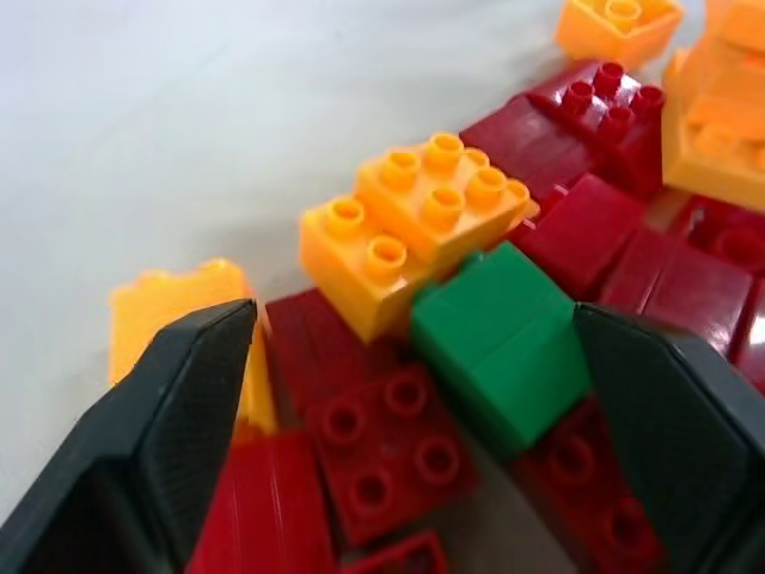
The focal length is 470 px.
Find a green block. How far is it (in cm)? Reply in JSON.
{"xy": [502, 342], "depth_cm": 10.1}
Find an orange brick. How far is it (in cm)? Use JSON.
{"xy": [414, 221], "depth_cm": 11.1}
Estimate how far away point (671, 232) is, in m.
0.129
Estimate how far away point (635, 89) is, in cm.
15.8
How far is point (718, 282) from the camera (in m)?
0.112
